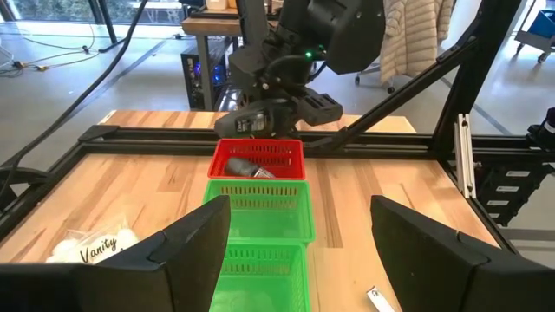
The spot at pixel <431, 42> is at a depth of 7.9 ft.
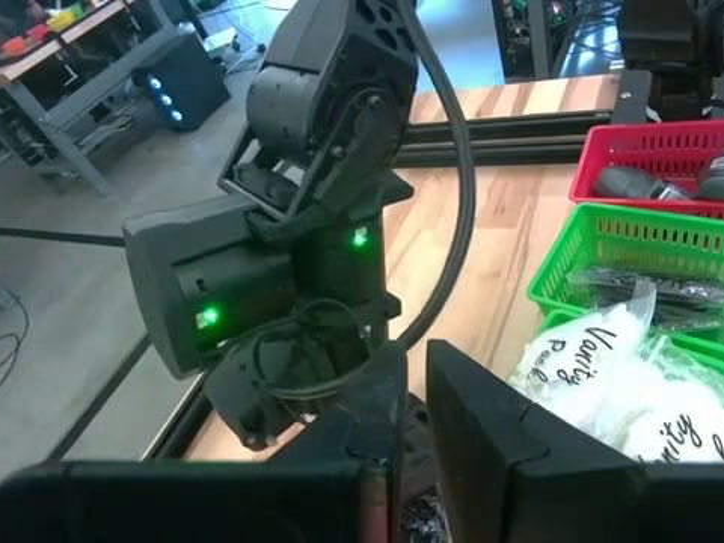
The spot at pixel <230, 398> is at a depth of 0.8 ft.
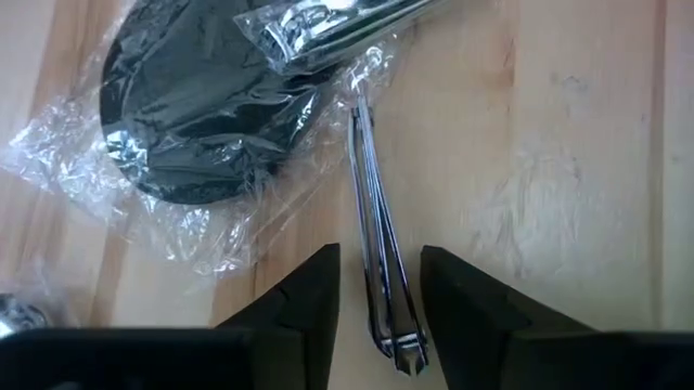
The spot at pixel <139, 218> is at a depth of 0.4 ft.
